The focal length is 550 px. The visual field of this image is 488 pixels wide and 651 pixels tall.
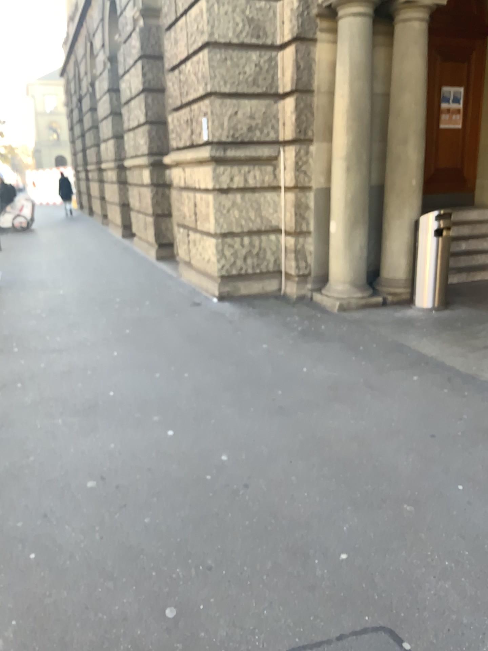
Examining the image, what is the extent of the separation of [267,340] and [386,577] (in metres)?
2.91

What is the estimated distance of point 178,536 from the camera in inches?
92.5

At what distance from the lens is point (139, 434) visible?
3.27m

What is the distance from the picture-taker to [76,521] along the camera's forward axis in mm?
2457

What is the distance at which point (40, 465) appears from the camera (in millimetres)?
2936

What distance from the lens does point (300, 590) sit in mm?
2053

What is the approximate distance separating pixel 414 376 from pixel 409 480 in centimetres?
141

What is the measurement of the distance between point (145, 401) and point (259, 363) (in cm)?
105

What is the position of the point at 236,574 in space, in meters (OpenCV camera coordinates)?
(-0.03, 1.00, 2.13)

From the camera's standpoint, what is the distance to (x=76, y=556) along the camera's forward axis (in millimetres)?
2232

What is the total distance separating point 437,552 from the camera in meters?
2.25

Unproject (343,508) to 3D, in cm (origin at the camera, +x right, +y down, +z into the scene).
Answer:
(46, 88, 253)

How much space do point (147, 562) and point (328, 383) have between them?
2.09 metres

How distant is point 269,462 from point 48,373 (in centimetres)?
213

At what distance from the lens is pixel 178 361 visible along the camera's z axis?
4.44m

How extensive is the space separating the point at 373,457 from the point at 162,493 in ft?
3.75

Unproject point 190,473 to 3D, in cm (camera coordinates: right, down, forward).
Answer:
(-27, 81, 285)

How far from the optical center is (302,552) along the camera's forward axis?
2.25m
